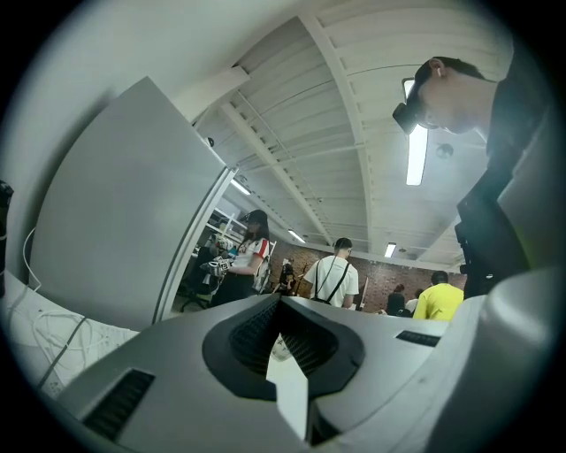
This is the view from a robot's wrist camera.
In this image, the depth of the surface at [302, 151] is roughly 200cm.
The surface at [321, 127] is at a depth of 151cm.
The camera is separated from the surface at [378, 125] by 115cm.
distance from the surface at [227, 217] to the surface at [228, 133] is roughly 199cm
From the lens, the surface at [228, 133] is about 208cm away.
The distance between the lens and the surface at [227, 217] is 334cm.
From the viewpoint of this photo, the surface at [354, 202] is 264cm away.
